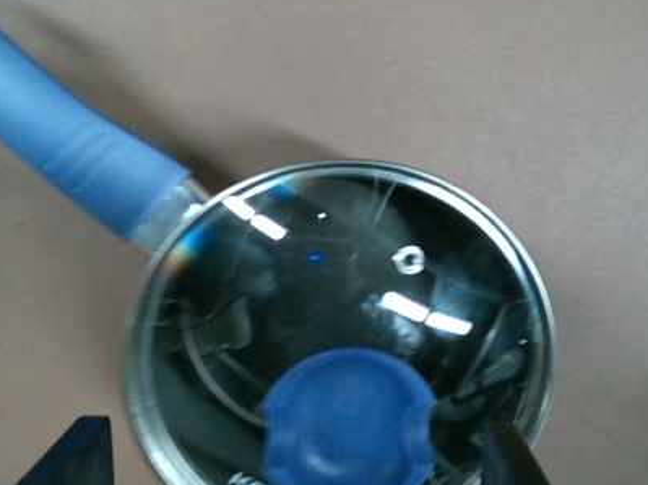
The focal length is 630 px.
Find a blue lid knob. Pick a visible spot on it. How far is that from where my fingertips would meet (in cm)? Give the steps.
Where the fingertips would meet: at (298, 457), depth ≈ 16.4 cm
Blue lid knob: at (349, 451), depth ≈ 20.3 cm
Forward = object depth - fingertip depth = 20.3 - 16.4 = 3.9 cm
Right of the fingertips ≈ 1.4 cm
Down from the fingertips ≈ 1.3 cm
Distance = √(forward² + right² + down²) = √(3.9² + 1.4² + 1.3²) = 4.3 cm
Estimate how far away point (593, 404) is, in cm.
35.3
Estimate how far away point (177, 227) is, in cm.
23.2
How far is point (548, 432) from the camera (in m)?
0.354
